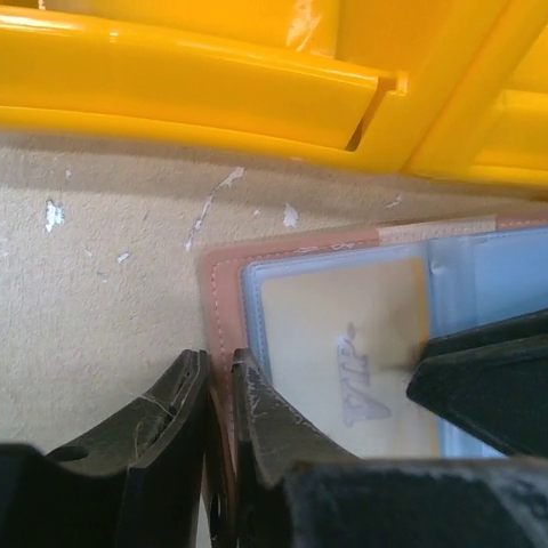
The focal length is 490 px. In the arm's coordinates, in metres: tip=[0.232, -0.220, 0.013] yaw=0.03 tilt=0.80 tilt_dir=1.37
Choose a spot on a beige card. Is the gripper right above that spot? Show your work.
Beige card: pixel (346, 314)
Where the gripper would land: (215, 357)
Offset right in the picture ≈ 0.044 m
Offset up in the picture ≈ 0.013 m
Picture right, in the arm's axes = (cos(yaw), sin(yaw)) = (cos(0.03), sin(0.03)) = (1.000, 0.030)
Picture up, in the arm's axes = (-sin(yaw), cos(yaw)) = (-0.030, 1.000)
Move = offset right · picture right + offset up · picture up = 0.044 · (1.000, 0.030) + 0.013 · (-0.030, 1.000) = (0.044, 0.014) m
Target = tip + move = (0.232, -0.220) + (0.044, 0.014) = (0.276, -0.206) m
Distance to move = √(0.044² + 0.014²) = 0.046 m
Lined up (within 0.02 m)? 0.046 ≥ 0.02, so no
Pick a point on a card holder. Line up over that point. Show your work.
Card holder: pixel (501, 274)
Where the gripper would land: (215, 357)
Offset right in the picture ≈ 0.101 m
Offset up in the picture ≈ 0.026 m
Picture right, in the arm's axes = (cos(yaw), sin(yaw)) = (cos(0.03), sin(0.03)) = (1.000, 0.030)
Picture up, in the arm's axes = (-sin(yaw), cos(yaw)) = (-0.030, 1.000)
Move = offset right · picture right + offset up · picture up = 0.101 · (1.000, 0.030) + 0.026 · (-0.030, 1.000) = (0.100, 0.029) m
Target = tip + move = (0.232, -0.220) + (0.100, 0.029) = (0.332, -0.191) m
Distance to move = √(0.100² + 0.029²) = 0.104 m
Lined up before moving (within 0.02 m)? 0.104 ≥ 0.02, so no
